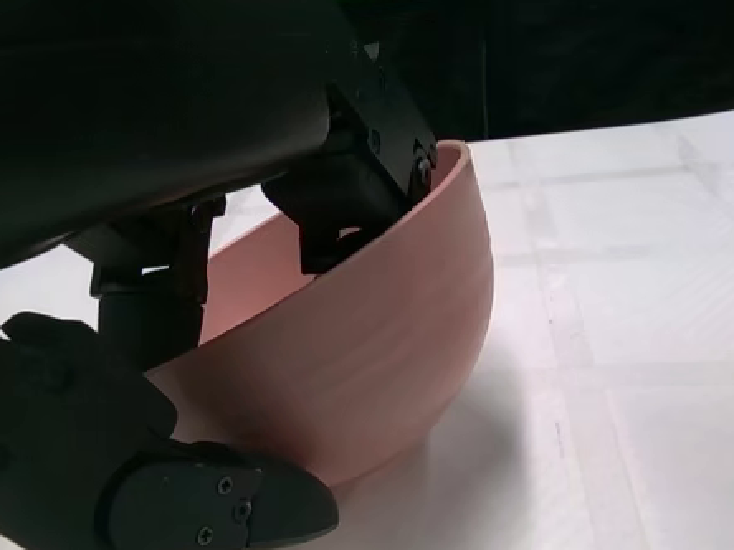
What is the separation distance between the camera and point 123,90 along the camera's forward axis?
2.58 inches

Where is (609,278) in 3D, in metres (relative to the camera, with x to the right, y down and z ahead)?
(0.104, 0.002, 0.285)

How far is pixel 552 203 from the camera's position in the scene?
0.365 m

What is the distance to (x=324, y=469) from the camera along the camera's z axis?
0.444 ft

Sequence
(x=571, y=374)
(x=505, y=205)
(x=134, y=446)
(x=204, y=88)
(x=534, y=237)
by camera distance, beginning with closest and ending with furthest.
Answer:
(x=204, y=88), (x=134, y=446), (x=571, y=374), (x=534, y=237), (x=505, y=205)

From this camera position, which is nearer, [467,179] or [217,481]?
[217,481]

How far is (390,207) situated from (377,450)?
0.172ft

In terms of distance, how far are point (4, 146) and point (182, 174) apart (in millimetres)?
20

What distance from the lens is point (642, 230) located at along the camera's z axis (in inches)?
12.60

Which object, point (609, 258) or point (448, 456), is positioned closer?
point (448, 456)

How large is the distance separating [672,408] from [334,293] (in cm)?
14.0

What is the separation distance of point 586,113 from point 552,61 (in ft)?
0.238

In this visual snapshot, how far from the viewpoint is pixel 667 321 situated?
25.0 cm

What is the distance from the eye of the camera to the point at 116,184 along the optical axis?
0.068m

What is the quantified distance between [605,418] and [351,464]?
0.104 m

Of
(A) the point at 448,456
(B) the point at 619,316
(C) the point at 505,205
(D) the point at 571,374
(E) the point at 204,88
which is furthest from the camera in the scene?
(C) the point at 505,205

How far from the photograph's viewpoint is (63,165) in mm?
62

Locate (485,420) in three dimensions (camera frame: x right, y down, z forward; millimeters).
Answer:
(39, 48, 214)

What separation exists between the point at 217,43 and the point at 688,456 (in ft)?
0.576

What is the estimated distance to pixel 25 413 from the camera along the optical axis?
0.082m

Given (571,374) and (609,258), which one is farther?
(609,258)

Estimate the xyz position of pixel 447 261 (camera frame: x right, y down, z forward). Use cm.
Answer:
(1.7, -0.3, 13.8)

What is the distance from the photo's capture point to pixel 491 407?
0.220 m
